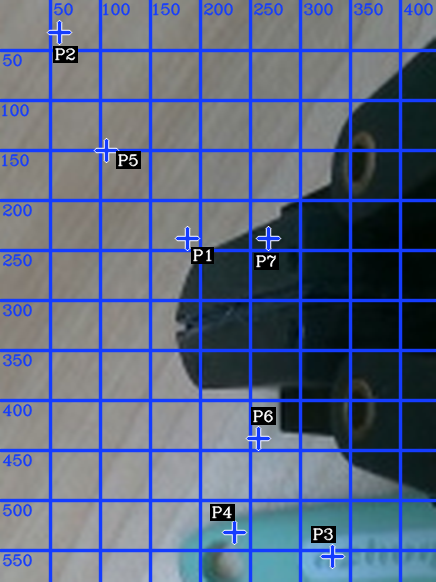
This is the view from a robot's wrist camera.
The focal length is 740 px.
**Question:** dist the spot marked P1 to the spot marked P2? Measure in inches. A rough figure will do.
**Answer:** 2 inches

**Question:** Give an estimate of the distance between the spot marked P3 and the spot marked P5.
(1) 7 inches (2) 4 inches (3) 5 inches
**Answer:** 2

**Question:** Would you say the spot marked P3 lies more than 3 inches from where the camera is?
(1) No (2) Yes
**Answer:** 2

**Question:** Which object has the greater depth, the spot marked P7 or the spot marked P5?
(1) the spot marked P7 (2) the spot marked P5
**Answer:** 2

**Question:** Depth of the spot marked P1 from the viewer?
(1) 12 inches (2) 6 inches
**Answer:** 2

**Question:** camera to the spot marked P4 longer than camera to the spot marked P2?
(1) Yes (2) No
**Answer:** 2

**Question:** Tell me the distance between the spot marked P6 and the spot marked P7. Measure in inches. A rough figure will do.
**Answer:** 2 inches

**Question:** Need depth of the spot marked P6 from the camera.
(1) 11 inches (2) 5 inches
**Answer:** 2

